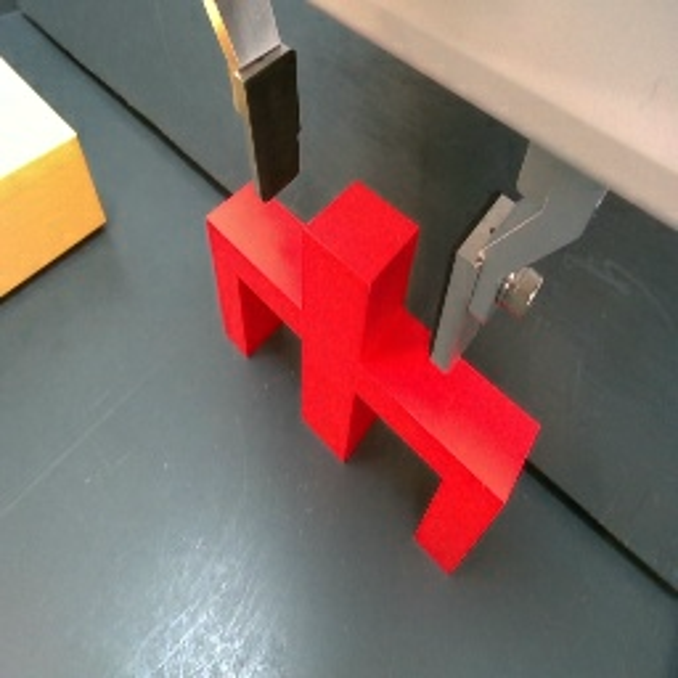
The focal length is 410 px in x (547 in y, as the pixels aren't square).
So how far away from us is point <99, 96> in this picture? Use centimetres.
Maybe 35.8 centimetres.
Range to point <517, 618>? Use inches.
7.2 inches or so.
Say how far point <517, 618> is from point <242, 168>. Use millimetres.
247 millimetres or so.
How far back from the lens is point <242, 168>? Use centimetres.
About 27.5 centimetres from the camera.
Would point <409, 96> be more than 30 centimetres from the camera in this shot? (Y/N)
N
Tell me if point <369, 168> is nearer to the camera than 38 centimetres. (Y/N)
Y
